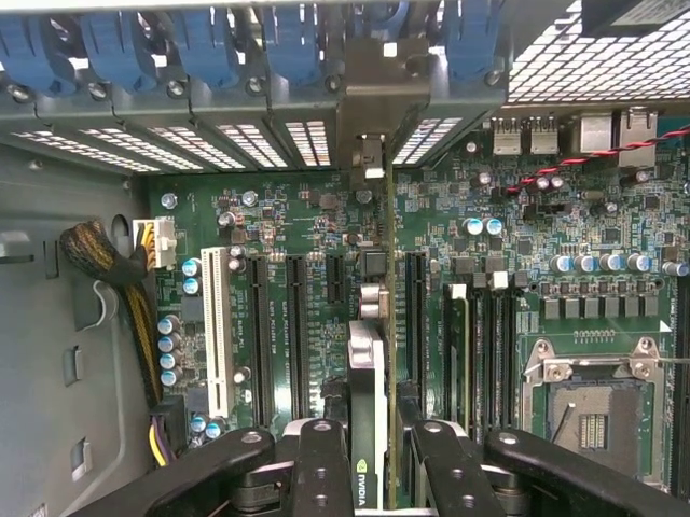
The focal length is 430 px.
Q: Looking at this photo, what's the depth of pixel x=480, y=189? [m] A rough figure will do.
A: 0.22
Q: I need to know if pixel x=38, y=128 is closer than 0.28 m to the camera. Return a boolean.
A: true
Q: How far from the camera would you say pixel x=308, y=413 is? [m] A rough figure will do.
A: 0.23
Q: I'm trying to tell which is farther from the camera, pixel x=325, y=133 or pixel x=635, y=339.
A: pixel x=635, y=339
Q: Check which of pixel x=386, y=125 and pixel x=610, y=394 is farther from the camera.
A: pixel x=610, y=394
